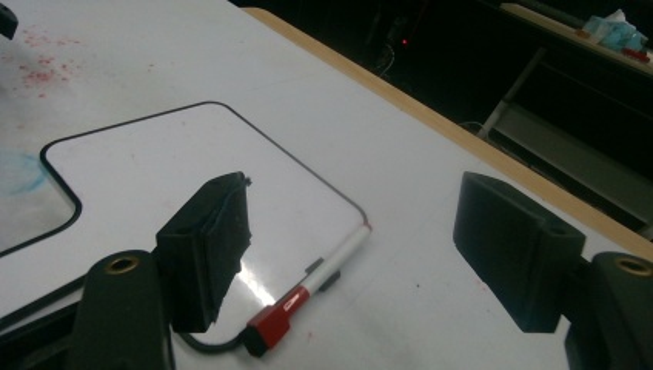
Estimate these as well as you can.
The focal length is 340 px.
Camera-wise, the spot at pixel <40, 36> or the marker at <311, 279>, which is closer?
(A) the spot at pixel <40, 36>
(B) the marker at <311, 279>
B

Of the two, the spot at pixel <298, 179> and the spot at pixel <652, 204>, which one is farther back?
(A) the spot at pixel <652, 204>
(B) the spot at pixel <298, 179>
A

For this image, determine the depth of the spot at pixel <261, 128>.
(A) 19.0 cm
(B) 33.3 cm
B

Quick one: depth of the spot at pixel <356, 195>?
(A) 63.5 cm
(B) 29.9 cm
(C) 134.6 cm
(D) 285.5 cm
B

What distance is the spot at pixel <199, 284> from the camera at?
(A) 10.4 cm
(B) 6.8 cm
B

Give me the depth of the spot at pixel <294, 93>.
(A) 93.2 cm
(B) 61.3 cm
(C) 40.3 cm
(D) 141.7 cm
C

How far apart, point to point, are the spot at pixel <40, 36> and the marker at <311, 279>?
(A) 23.3 cm
(B) 38.4 cm
B

